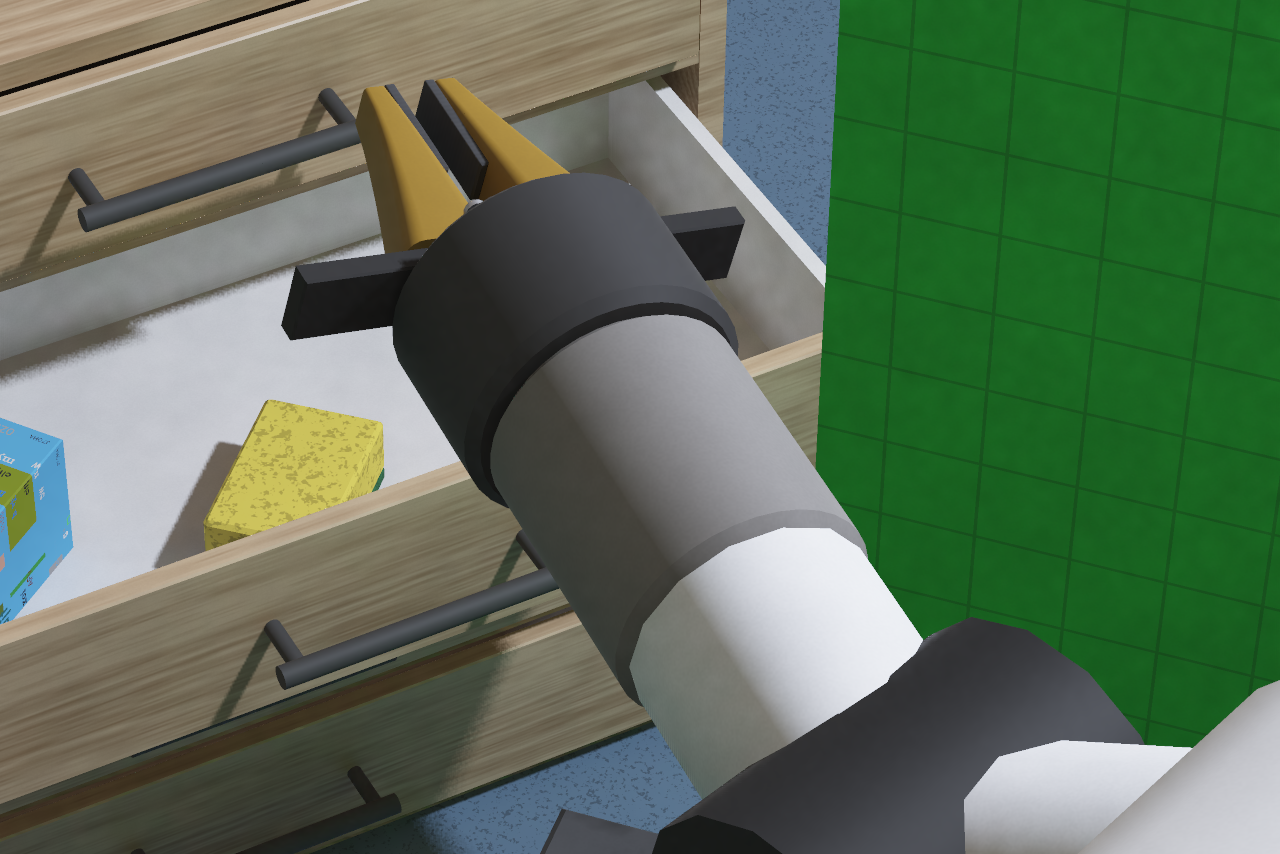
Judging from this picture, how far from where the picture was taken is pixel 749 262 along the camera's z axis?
2.218m

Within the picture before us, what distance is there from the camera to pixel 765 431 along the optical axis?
3.135 feet

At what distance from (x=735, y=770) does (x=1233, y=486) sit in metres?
0.656

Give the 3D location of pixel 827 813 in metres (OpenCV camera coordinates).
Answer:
(0.035, 0.072, 0.873)

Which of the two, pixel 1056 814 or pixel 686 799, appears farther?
pixel 686 799

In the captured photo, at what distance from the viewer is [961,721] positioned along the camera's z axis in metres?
0.891

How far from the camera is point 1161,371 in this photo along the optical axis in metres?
1.518

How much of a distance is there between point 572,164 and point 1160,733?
30.29 inches

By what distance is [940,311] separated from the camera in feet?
5.030

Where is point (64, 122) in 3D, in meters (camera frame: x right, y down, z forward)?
(-0.253, -0.134, 2.050)

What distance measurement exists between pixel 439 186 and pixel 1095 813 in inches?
9.30

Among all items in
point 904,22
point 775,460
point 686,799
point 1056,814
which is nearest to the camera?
point 1056,814

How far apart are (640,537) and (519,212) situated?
0.087m

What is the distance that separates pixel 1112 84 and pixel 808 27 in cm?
155.1

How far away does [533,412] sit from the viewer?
965 millimetres

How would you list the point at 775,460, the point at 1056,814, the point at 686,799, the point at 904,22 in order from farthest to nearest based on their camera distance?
the point at 686,799, the point at 904,22, the point at 775,460, the point at 1056,814

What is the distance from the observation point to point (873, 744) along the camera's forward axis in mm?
886

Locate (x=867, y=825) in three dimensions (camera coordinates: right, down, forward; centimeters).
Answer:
(4.3, 7.4, 87.1)

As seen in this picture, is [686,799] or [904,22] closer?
[904,22]

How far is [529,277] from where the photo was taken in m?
0.975

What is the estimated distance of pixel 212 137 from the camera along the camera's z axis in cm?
209.8

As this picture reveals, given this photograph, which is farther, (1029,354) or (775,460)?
(1029,354)

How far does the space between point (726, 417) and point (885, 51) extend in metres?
0.533
